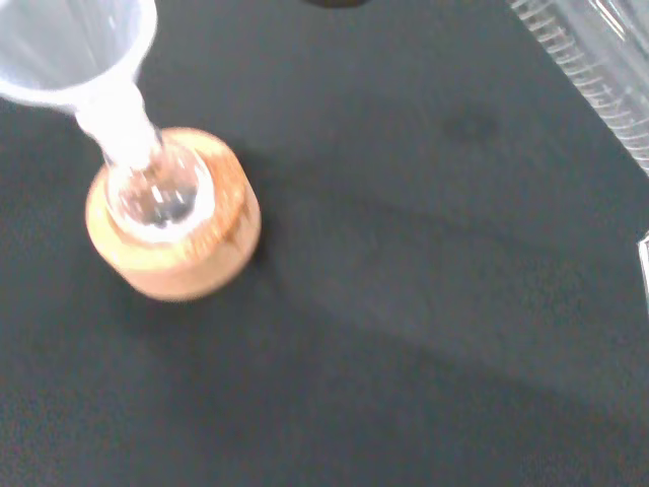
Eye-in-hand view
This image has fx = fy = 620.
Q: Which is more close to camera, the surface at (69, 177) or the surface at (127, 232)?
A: Between the surface at (69, 177) and the surface at (127, 232), the one more in the foreground is the surface at (127, 232).
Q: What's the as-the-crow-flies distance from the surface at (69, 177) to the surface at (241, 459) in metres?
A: The direct distance between the surface at (69, 177) and the surface at (241, 459) works out to 0.197 m.
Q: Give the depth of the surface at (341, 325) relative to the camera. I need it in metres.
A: In this image, the depth of the surface at (341, 325) is roughly 0.289 m.
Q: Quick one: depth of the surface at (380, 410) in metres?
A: The camera sees the surface at (380, 410) at a depth of 0.267 m.
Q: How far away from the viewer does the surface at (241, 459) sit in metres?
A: In camera coordinates, the surface at (241, 459) has a depth of 0.266 m.
